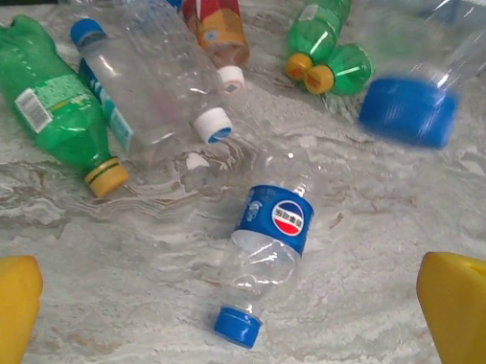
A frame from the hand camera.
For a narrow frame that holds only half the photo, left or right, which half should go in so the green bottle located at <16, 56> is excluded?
Right.
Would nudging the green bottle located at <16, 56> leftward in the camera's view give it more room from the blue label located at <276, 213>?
Yes.
